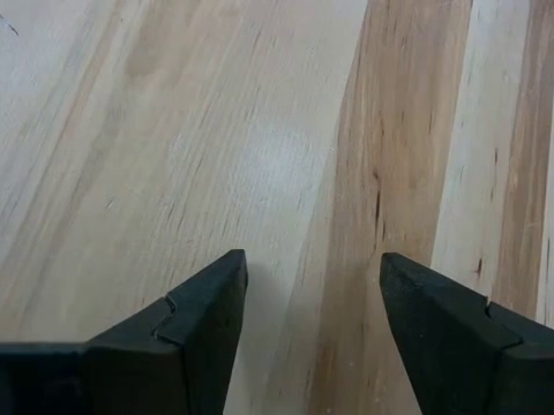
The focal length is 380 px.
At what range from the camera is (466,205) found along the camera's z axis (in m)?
0.13

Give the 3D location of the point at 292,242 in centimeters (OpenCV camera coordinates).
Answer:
(0.5, 1.1, 11.6)

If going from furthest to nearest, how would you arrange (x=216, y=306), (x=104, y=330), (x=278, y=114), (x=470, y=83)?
(x=470, y=83) > (x=278, y=114) > (x=104, y=330) > (x=216, y=306)

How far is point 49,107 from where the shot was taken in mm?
109

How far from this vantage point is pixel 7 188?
102mm

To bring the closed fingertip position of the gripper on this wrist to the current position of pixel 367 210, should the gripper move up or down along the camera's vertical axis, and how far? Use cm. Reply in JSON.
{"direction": "up", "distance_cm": 1.9}

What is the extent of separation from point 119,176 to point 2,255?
3.6 centimetres

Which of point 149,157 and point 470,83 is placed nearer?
point 149,157

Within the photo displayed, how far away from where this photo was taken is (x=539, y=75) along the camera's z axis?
0.16 metres

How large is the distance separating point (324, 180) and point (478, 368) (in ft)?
0.24

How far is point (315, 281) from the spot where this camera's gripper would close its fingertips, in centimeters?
0.6

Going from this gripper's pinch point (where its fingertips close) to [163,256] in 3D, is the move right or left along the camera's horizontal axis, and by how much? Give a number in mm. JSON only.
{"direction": "left", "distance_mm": 44}

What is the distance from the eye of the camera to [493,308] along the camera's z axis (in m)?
0.07

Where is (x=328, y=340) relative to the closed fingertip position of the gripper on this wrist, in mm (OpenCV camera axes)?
(4, 20, 2)

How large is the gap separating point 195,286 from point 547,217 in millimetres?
136

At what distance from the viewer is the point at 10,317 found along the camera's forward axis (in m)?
0.10

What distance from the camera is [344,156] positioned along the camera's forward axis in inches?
5.00

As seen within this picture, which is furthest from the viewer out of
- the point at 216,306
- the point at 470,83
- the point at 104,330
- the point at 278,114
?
the point at 470,83

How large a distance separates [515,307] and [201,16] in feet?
0.48

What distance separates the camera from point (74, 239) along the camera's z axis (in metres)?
0.10

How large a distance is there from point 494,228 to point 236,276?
0.326 ft

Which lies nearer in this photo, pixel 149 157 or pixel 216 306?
pixel 216 306

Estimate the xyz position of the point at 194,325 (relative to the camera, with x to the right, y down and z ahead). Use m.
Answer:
(-0.014, 0.021, 0.065)

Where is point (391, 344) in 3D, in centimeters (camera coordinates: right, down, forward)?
(3.6, 4.3, 11.6)

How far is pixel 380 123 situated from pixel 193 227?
0.245 ft

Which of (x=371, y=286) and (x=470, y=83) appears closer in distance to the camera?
(x=371, y=286)

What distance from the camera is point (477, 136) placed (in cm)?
14.2
